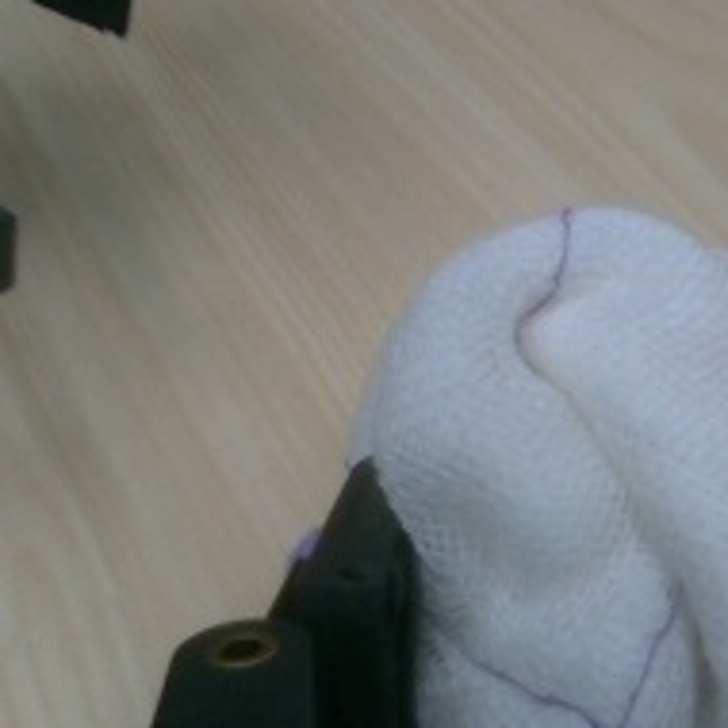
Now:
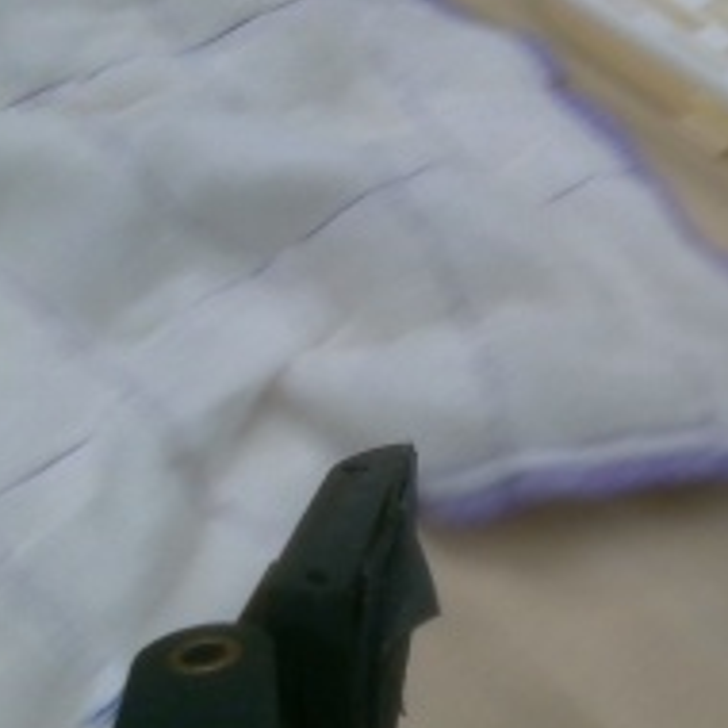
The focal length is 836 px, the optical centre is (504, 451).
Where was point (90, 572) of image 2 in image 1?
out of view
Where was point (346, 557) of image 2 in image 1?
on the gripper
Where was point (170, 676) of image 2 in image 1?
on the gripper
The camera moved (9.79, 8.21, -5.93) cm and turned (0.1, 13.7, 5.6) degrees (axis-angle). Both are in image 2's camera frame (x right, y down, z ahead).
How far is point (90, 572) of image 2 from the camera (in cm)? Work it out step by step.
Same point in image 1: out of view, so can't triangulate
Depth by eye ≈ 17.4 cm
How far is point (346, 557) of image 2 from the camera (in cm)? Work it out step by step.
Same point in image 1: it moves with the camera, so can't triangulate
Depth by eye ≈ 7.6 cm
